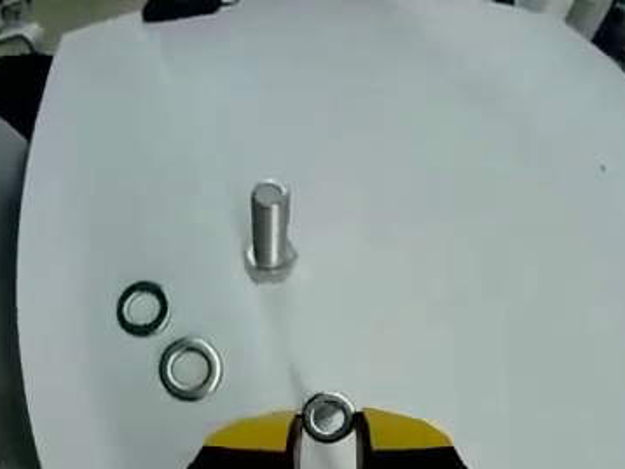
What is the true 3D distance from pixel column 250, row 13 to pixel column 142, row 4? roughly 110.2 inches
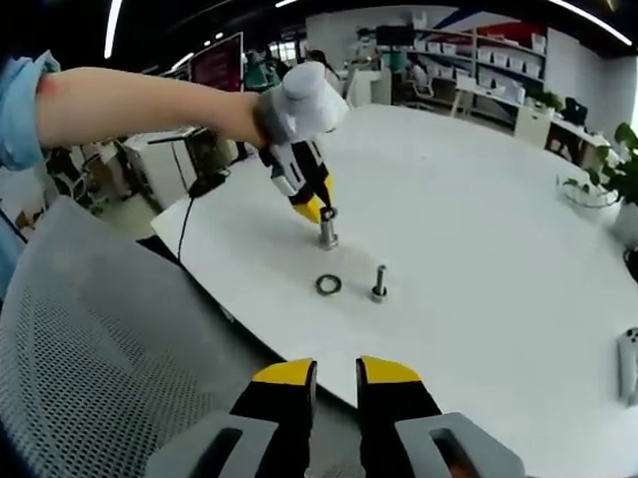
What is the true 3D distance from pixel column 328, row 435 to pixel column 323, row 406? roughly 1.3 inches
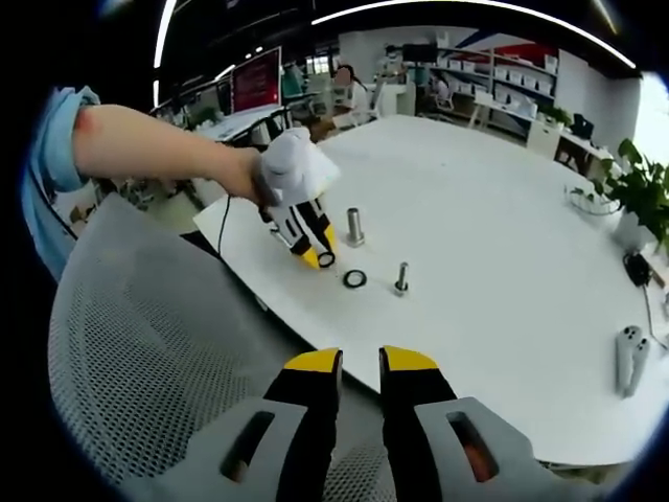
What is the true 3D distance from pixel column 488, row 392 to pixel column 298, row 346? roughly 10.1 inches
